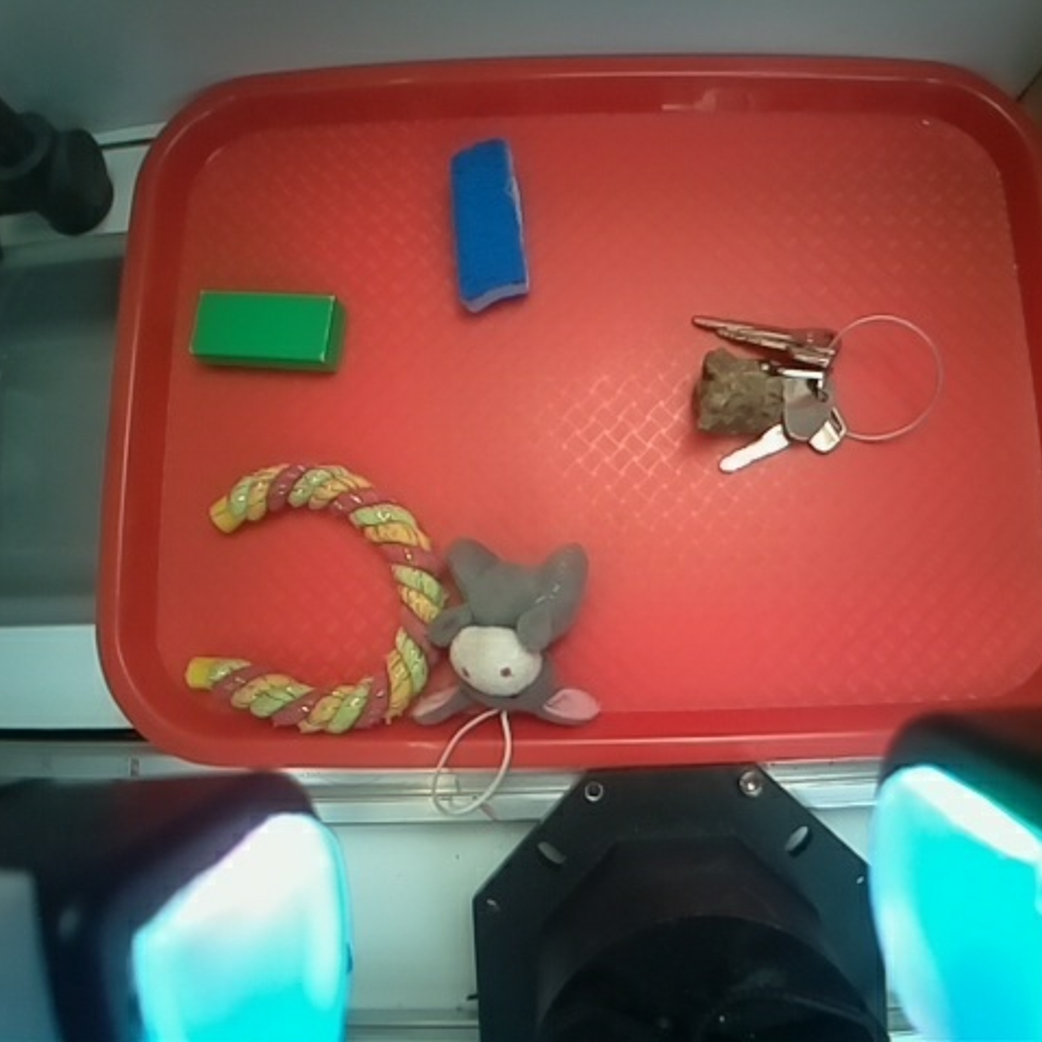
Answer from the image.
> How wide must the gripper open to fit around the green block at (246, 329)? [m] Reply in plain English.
For the green block at (246, 329), the width is 0.031 metres.
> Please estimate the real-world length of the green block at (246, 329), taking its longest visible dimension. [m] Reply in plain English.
Physically, the green block at (246, 329) is about 0.063 metres in length.
